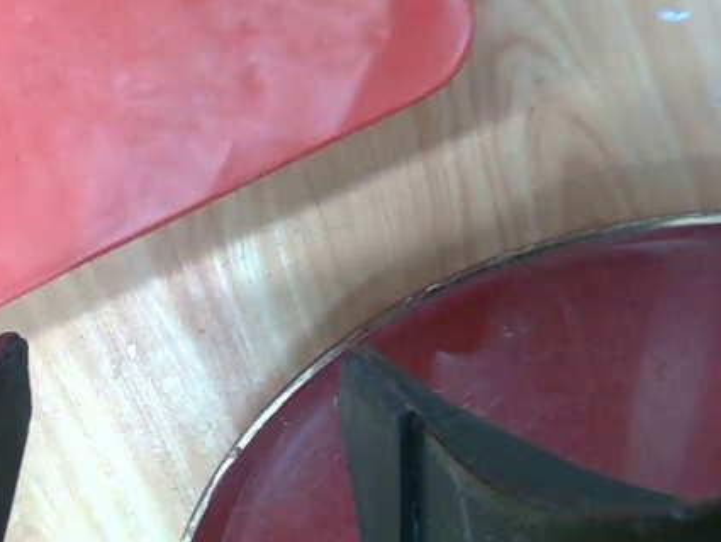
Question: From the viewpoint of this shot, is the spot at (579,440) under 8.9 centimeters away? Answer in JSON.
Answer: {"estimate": false}

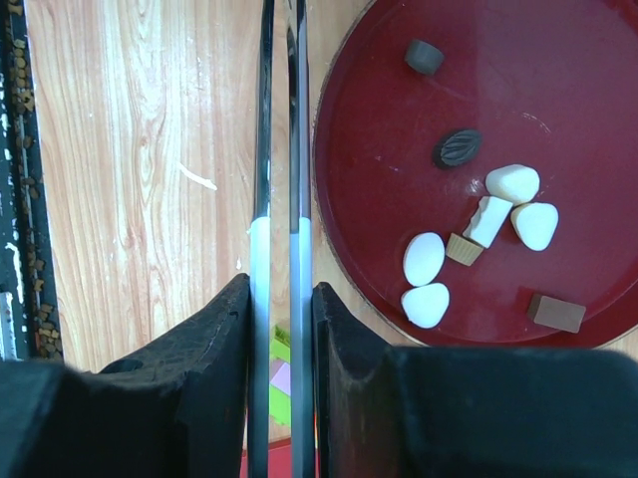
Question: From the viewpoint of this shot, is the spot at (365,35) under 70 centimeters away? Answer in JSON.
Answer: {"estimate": true}

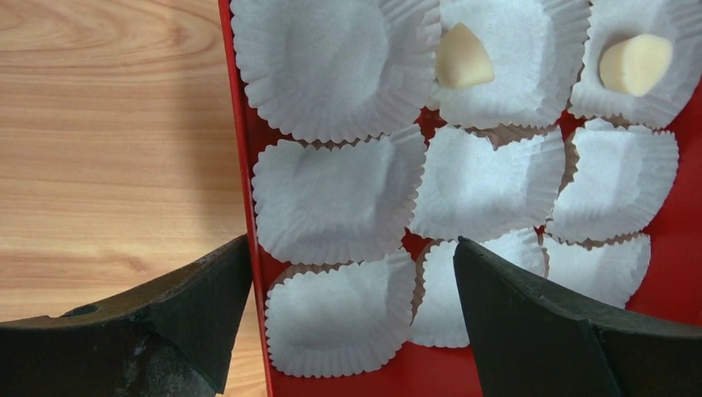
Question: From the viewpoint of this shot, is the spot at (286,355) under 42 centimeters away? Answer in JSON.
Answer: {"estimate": true}

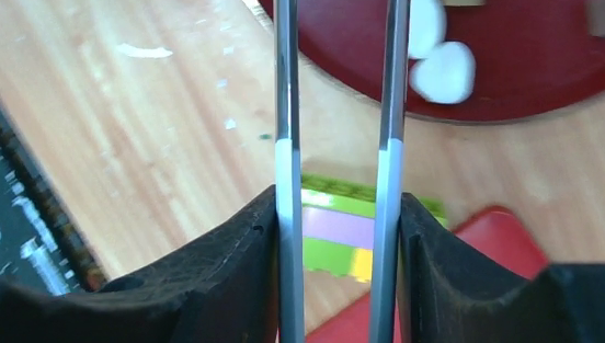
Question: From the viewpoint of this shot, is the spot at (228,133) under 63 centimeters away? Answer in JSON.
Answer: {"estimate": true}

